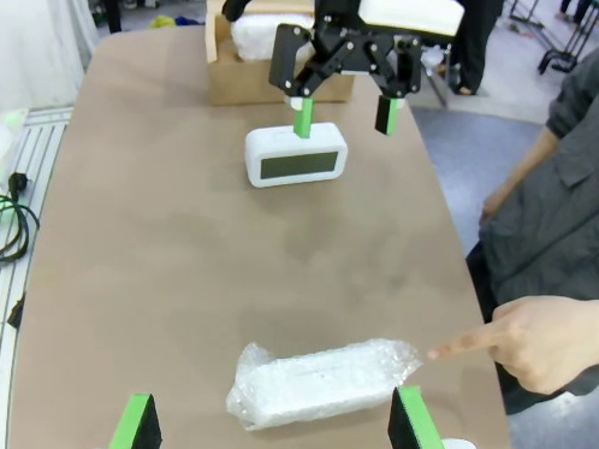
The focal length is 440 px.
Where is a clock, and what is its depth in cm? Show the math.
Location: (282, 157)
Edges: (245, 159), (347, 148)
Size in the image = sqrt((347 - 245)**2 + (159 - 148)**2) = 103 px
True size ~ 14.0 cm
Distance = focal length * true size / size in the image = 440 * 14.0 / 103 = 59.8 cm
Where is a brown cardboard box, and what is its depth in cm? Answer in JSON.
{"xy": [236, 81], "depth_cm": 65.6}
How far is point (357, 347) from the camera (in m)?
0.42
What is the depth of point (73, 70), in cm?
181.3
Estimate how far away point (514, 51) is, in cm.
259.7
